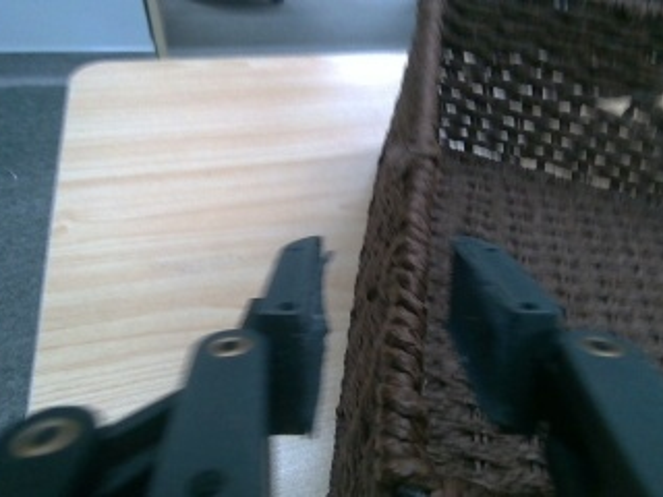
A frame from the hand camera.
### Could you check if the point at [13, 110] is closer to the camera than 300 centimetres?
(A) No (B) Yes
B

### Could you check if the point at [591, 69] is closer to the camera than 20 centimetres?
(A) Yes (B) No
B

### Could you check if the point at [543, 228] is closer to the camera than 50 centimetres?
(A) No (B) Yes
B

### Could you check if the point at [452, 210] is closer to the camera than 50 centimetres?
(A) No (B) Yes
B

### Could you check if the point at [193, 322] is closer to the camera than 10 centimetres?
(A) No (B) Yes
A

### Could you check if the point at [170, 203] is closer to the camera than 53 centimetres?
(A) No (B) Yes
B

